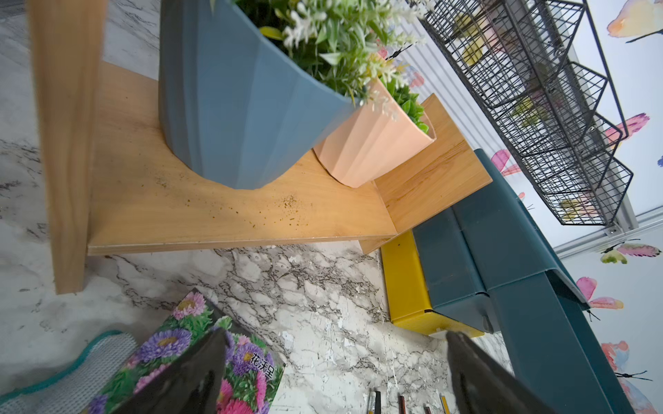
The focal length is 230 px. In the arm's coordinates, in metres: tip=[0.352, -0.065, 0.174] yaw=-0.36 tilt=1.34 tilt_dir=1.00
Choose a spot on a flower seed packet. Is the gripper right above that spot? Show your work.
Flower seed packet: pixel (254, 365)
Where the gripper would land: (200, 398)
Gap right in the image ~ 0.032 m
Gap up in the image ~ 0.024 m
Image right, in the arm's axes = (cos(yaw), sin(yaw)) = (cos(-0.36), sin(-0.36)) = (0.936, -0.352)
Image up, in the arm's axes = (-sin(yaw), cos(yaw)) = (0.352, 0.936)
Move = gap right * image right + gap up * image up = 0.032 * (0.936, -0.352) + 0.024 * (0.352, 0.936) = (0.038, 0.011) m
Target = tip + move = (0.352, -0.065) + (0.038, 0.011) = (0.390, -0.054) m
Distance to move = sqrt(0.038**2 + 0.011**2) = 0.040 m
Lined up (within 0.02 m)? 0.040 >= 0.02, so no
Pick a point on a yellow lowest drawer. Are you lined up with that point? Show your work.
Yellow lowest drawer: pixel (413, 314)
Where the gripper would land: (200, 398)
Gap right in the image ~ 0.247 m
Gap up in the image ~ 0.113 m
Image right, in the arm's axes = (cos(yaw), sin(yaw)) = (cos(-0.36), sin(-0.36)) = (0.936, -0.352)
Image up, in the arm's axes = (-sin(yaw), cos(yaw)) = (0.352, 0.936)
Move = gap right * image right + gap up * image up = 0.247 * (0.936, -0.352) + 0.113 * (0.352, 0.936) = (0.271, 0.019) m
Target = tip + move = (0.352, -0.065) + (0.271, 0.019) = (0.623, -0.046) m
Distance to move = sqrt(0.271**2 + 0.019**2) = 0.272 m
Lined up (within 0.02 m)? 0.272 >= 0.02, so no
